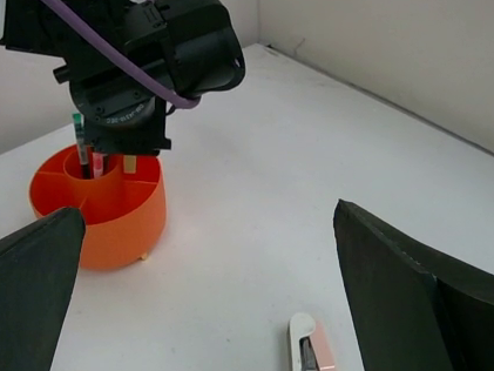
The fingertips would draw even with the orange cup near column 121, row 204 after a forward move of 20.6 cm.
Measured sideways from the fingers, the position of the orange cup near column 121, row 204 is 10.7 cm to the left.
